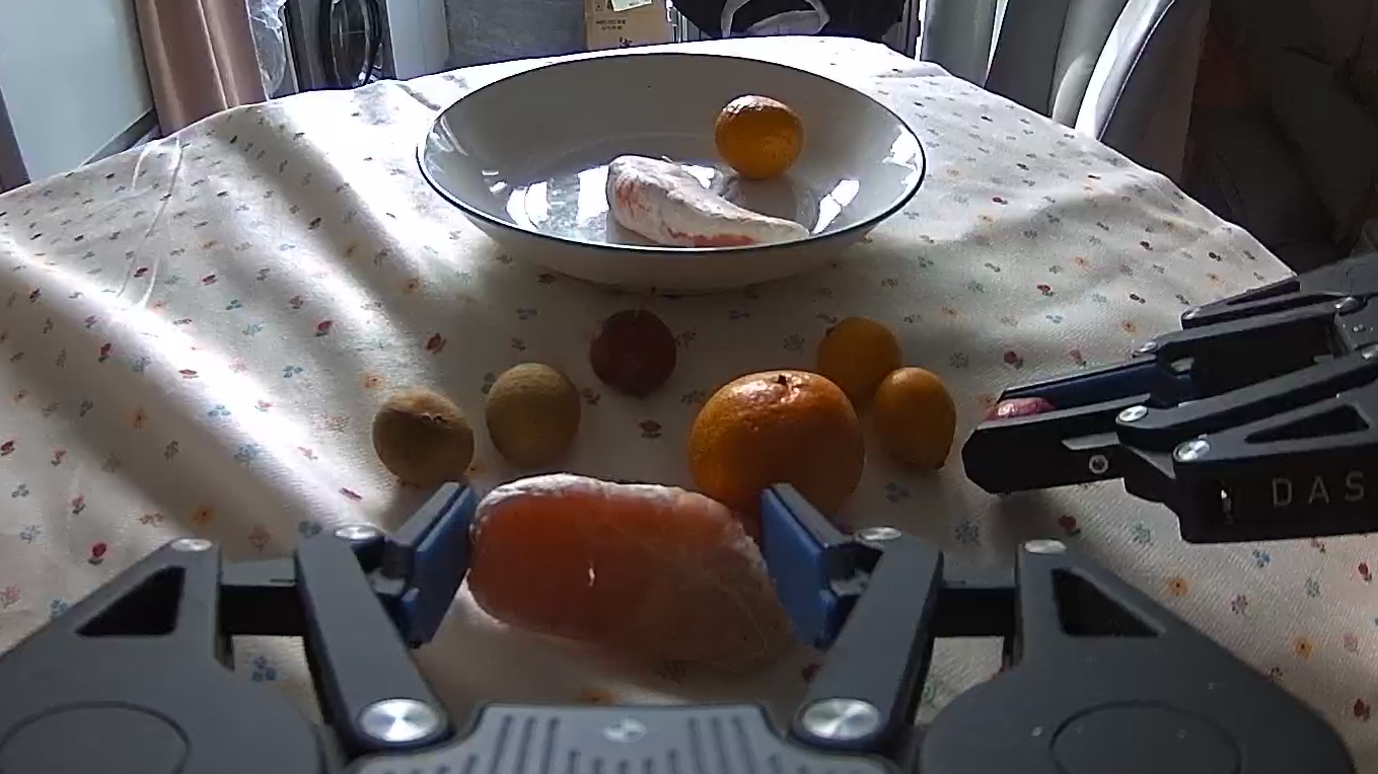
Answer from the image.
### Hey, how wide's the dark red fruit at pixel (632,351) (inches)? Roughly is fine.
1 in

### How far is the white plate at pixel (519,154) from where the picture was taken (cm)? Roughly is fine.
34 cm

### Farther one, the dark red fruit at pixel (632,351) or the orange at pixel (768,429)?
The dark red fruit

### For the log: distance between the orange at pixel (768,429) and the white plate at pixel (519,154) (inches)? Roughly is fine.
8 in

